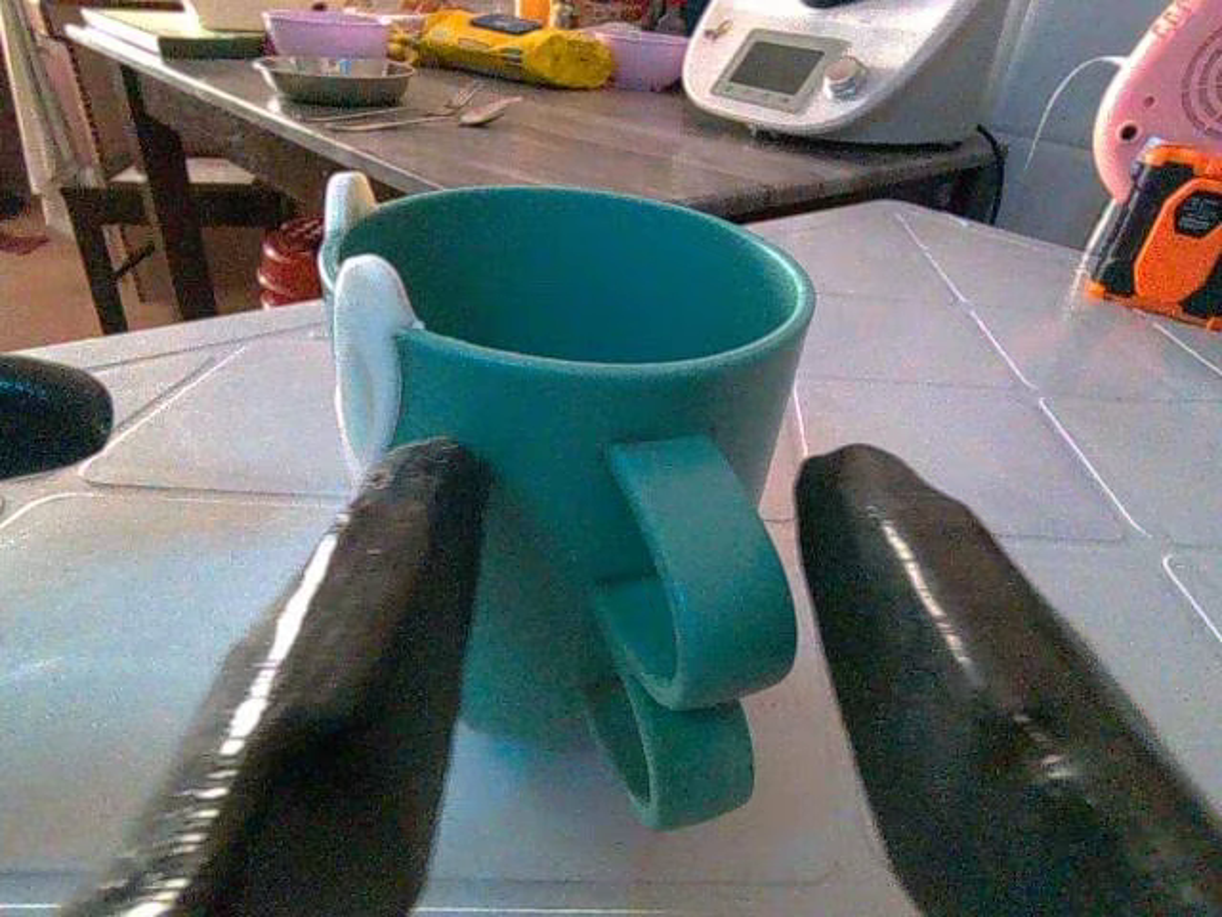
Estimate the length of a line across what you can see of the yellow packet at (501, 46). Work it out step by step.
True span: about 25.6 cm
Opposite edges: (422, 33), (614, 66)
Apparent span = sqrt((614 - 422)^2 + (66 - 33)^2) = 195 px
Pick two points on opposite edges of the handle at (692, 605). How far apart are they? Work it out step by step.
True span: about 3.1 cm
Opposite edges: (649, 444), (719, 702)
Apparent span = sqrt((719 - 649)^2 + (702 - 444)^2) = 267 px
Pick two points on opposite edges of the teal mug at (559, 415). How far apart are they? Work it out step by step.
True span: about 10.8 cm
Opposite edges: (543, 741), (571, 190)
Apparent span = sqrt((571 - 543)^2 + (741 - 190)^2) = 552 px
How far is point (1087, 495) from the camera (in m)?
0.264
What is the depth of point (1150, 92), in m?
0.457
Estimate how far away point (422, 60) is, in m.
1.030
